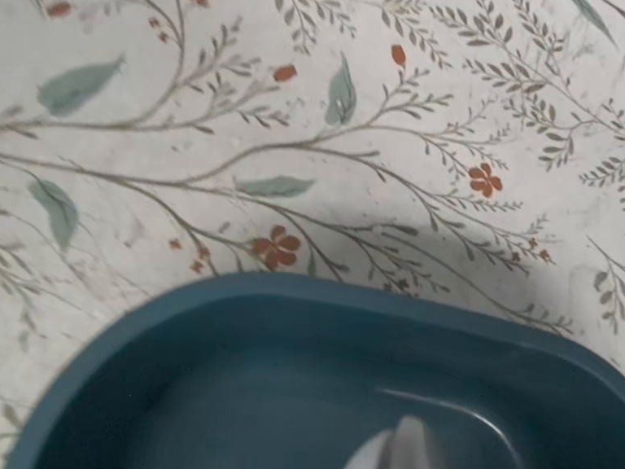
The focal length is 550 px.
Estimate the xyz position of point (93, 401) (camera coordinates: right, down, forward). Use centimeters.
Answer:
(-4.8, 3.5, 13.8)

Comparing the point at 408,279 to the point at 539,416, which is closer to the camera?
the point at 539,416

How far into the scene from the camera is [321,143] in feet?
0.718

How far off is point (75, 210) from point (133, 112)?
0.126 feet

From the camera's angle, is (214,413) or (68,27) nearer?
(214,413)

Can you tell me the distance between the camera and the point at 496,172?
22.3 cm

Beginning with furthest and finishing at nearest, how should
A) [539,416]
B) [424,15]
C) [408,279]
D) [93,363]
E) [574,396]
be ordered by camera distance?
1. [424,15]
2. [408,279]
3. [539,416]
4. [574,396]
5. [93,363]

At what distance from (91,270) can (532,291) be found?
0.528 ft

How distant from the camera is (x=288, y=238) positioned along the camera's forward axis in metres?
0.207

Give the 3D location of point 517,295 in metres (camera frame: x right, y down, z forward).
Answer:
(0.084, 0.023, 0.209)

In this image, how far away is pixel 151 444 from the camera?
183 millimetres

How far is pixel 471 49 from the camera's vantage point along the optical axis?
0.782 ft

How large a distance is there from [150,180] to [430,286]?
0.108 m

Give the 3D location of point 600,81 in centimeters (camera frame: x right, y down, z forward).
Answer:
(14.0, -6.9, 24.1)

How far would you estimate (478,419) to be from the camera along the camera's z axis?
7.42 inches

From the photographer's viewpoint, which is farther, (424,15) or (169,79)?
(424,15)

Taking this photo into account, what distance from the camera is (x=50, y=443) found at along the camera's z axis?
126 mm

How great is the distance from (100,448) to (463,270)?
5.15 inches

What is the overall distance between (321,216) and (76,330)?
0.086 metres

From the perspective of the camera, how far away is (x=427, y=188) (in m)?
0.218

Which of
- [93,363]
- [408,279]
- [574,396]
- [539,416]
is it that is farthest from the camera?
[408,279]

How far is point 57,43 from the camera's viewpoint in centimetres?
22.0

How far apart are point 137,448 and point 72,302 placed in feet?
0.161
